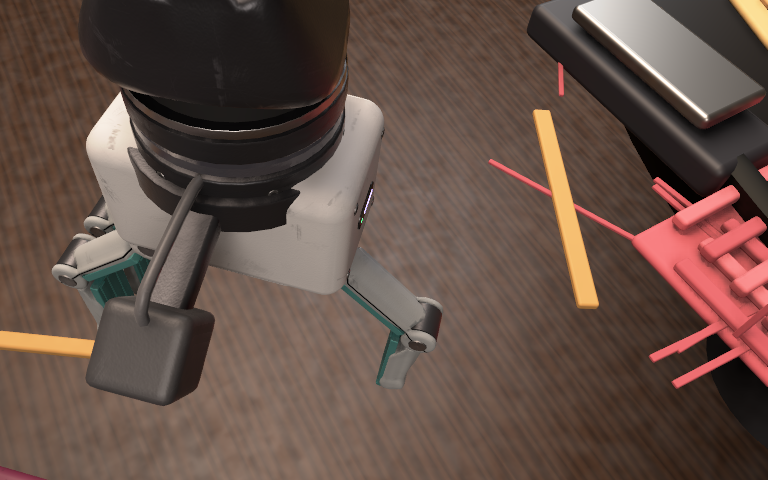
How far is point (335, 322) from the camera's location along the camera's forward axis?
1.236 meters

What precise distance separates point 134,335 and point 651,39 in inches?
18.90

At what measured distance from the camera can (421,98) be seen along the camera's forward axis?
5.362 ft

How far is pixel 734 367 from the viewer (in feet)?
4.047

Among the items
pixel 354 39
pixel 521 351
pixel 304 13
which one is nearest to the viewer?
pixel 304 13

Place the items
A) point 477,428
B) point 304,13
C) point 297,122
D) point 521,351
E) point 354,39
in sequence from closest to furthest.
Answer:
point 304,13 → point 297,122 → point 477,428 → point 521,351 → point 354,39

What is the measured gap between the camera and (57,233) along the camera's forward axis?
128.4 centimetres

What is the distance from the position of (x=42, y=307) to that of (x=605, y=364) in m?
1.067

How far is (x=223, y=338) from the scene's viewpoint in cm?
119.1

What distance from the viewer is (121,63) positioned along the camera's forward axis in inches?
5.74

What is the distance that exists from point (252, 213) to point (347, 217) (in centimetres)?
2.7

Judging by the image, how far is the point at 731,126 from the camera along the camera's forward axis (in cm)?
48.9

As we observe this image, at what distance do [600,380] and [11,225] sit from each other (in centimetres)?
119.4

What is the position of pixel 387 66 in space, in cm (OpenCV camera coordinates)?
(0.9, -45.6, 169.3)

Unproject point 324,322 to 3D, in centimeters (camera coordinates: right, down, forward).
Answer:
(-11.4, 15.8, 123.3)

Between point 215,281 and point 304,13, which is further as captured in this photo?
point 215,281

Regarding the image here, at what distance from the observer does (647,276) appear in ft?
4.534

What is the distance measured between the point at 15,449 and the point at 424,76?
1223mm

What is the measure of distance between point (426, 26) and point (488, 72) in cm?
23.8

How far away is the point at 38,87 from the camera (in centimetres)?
151.2

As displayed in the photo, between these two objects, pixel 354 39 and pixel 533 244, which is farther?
pixel 354 39

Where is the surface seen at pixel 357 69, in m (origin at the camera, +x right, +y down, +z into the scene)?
(-0.069, -0.443, 1.673)

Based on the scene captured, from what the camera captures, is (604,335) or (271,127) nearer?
(271,127)
